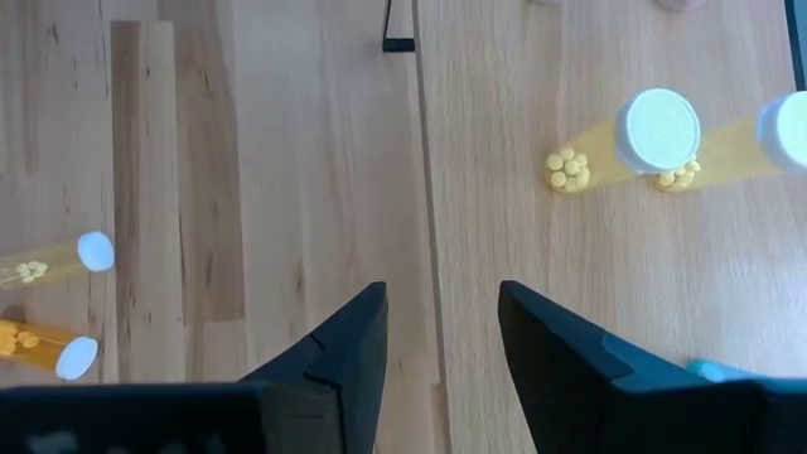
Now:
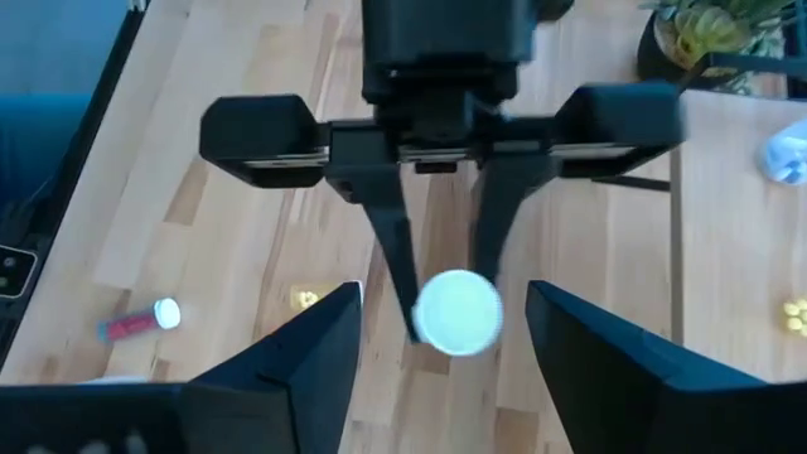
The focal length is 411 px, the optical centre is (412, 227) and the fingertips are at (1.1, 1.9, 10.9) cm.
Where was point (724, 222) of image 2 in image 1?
[475, 63]
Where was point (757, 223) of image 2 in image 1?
[515, 59]
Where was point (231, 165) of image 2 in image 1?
out of view
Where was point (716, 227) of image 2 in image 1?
[466, 72]
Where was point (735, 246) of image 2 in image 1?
[491, 93]
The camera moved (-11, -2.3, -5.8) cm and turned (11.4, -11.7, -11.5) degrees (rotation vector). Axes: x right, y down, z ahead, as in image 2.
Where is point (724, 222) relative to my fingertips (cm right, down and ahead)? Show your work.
Match in image 1: (475, 63)
Lens distortion: small
Corrected for the turn = (475, 63) rotated by (-11.4, 11.7, 11.5) degrees = (583, 169)
Disparity in x = 583 - 724 = -141 px
Pixels from centre = 583 - 412 = 171 px
Depth = (focal length * move right - pixels from centre * move ahead) / disparity = (411 * (-11) - 171 * (-5.8)) / (-141) = (-4521 - (-991.8)) / (-141) = -3529.2 / (-141) = 25.0 cm
Right of the camera ≈ 19.2 cm
Down from the camera ≈ -0.3 cm
From the fingertips = (right, down, depth) - fingertips = (19.2, -0.3, 25.0) - (1.1, 1.9, 10.9) = (18.1, -2.2, 14.1) cm
Would closing now pinch that exact spot? no
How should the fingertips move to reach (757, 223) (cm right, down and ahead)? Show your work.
Match in image 1: (515, 59)
Lens distortion: small
Corrected for the turn = (515, 59) rotated by (-11.4, 11.7, 11.5) degrees = (626, 171)
Disparity in x = 626 - 757 = -131 px
Pixels from centre = 626 - 412 = 214 px
Depth = (focal length * move right - pixels from centre * move ahead) / disparity = (411 * (-11) - 214 * (-5.8)) / (-131) = (-4521 - (-1241.2)) / (-131) = -3279.8 / (-131) = 25.0 cm
Right of the camera ≈ 21.3 cm
Down from the camera ≈ -0.2 cm
From the fingertips = (right, down, depth) - fingertips = (21.3, -0.2, 25.0) - (1.1, 1.9, 10.9) = (20.2, -2.1, 14.1) cm
Would closing now pinch that exact spot? no
